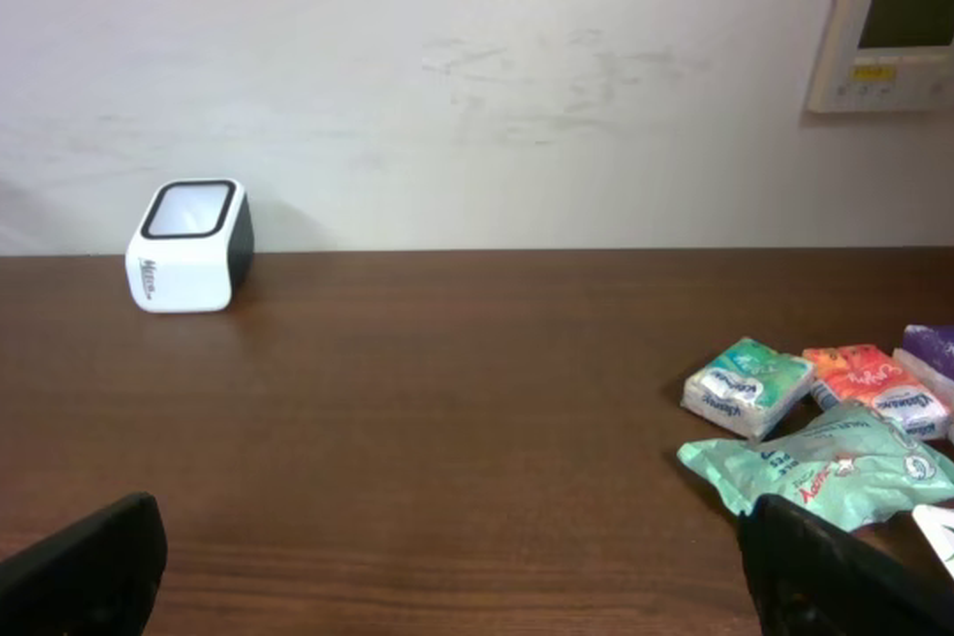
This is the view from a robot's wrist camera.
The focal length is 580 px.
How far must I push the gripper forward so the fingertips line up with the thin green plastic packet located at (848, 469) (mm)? 163 mm.
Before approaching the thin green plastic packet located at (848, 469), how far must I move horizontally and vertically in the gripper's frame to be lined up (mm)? Right 207 mm / down 122 mm.
